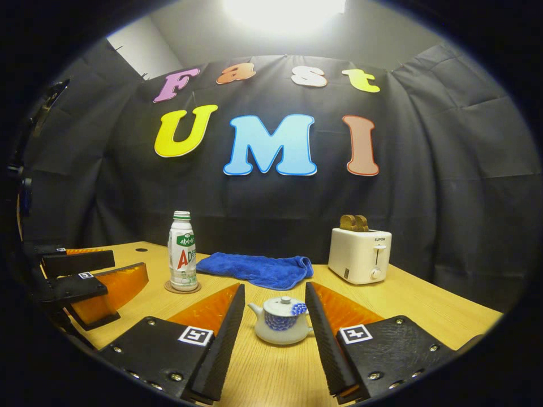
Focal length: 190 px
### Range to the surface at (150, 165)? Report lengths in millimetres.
Roughly 718 mm

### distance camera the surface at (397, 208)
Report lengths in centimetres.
Roughly 66.6 cm

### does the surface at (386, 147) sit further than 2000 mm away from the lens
No

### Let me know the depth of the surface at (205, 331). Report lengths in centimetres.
Roughly 6.2 cm

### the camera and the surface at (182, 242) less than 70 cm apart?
Yes

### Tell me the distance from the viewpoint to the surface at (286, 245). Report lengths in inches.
Roughly 26.6 in

